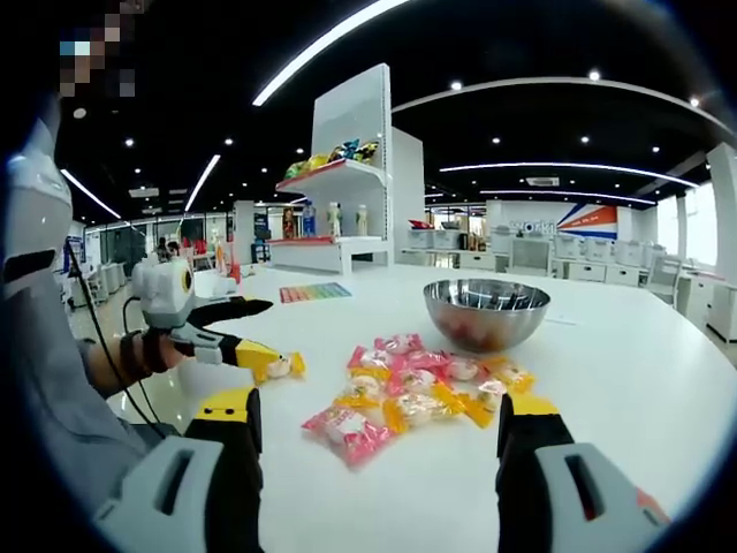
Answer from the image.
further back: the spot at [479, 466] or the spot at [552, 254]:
The spot at [552, 254].
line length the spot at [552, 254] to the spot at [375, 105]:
194.7 cm.
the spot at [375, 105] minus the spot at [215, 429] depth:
114.5 cm.
